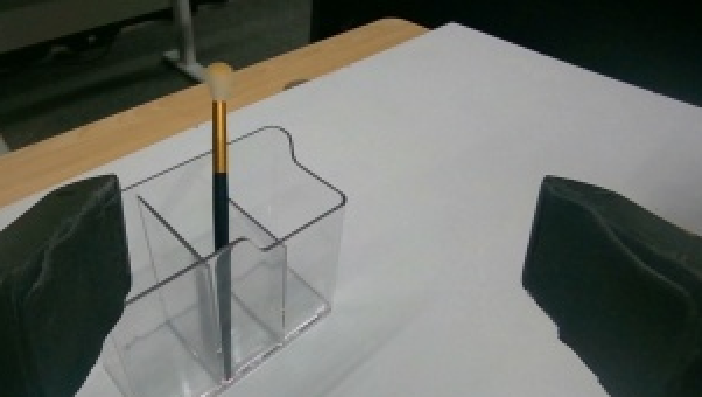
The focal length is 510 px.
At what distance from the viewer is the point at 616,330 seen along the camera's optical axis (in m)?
0.08

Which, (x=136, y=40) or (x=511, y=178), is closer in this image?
(x=511, y=178)

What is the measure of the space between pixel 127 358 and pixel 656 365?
0.590ft

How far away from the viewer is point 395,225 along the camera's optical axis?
0.38 metres

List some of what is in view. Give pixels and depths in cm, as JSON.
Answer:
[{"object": "container", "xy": [267, 281], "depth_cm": 23.5}]

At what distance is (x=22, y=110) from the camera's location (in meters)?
1.65

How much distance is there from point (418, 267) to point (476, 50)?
370mm

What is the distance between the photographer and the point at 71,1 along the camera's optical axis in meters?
1.52

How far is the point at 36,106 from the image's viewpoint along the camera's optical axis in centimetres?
167.8

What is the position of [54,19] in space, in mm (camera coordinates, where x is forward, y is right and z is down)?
(1516, -929, -562)

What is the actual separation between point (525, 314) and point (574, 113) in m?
0.28

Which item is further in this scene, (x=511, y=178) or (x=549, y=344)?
(x=511, y=178)

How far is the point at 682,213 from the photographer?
16.32 inches

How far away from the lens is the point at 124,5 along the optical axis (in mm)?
1667

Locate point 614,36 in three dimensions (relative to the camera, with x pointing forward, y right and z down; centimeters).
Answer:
(110.3, 52.7, -32.6)

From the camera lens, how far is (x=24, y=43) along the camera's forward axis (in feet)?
4.88

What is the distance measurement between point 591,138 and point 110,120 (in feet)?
1.50

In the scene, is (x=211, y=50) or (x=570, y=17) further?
(x=211, y=50)
